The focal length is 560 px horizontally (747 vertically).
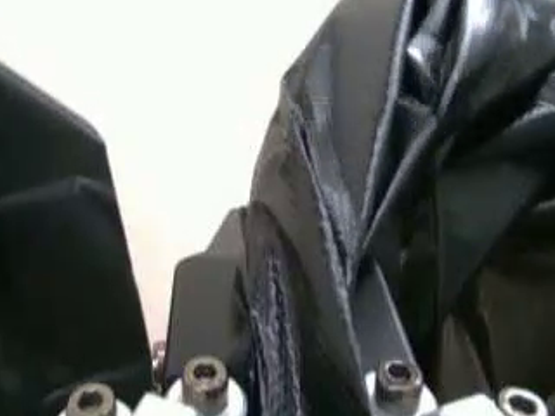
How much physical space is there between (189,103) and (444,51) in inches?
18.23

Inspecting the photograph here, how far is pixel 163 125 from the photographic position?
0.55 metres

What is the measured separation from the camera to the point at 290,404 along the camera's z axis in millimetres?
97

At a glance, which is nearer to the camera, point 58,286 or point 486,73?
point 486,73

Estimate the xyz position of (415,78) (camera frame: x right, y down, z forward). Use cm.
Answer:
(3.1, -2.2, 13.5)

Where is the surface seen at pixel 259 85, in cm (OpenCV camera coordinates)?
(-2.3, -10.9, 68.1)

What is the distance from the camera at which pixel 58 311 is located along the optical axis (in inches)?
15.51

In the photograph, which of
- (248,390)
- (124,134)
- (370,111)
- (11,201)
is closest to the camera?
(248,390)

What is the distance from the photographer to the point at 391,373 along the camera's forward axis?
0.310ft

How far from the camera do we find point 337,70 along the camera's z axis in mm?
131

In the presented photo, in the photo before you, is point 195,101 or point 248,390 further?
point 195,101

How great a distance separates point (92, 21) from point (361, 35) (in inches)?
16.02

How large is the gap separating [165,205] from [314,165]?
1.467 feet

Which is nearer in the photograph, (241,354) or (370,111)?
(241,354)

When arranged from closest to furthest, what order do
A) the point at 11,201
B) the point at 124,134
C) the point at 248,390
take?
the point at 248,390 < the point at 11,201 < the point at 124,134

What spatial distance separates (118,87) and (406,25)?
1.355 ft

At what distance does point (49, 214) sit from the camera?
38.0 cm

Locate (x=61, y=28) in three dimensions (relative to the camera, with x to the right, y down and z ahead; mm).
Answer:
(-181, -112, 460)

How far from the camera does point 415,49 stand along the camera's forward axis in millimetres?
136

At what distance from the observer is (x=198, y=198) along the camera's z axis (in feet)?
1.93

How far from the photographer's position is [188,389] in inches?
3.49

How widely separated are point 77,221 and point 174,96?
0.666ft
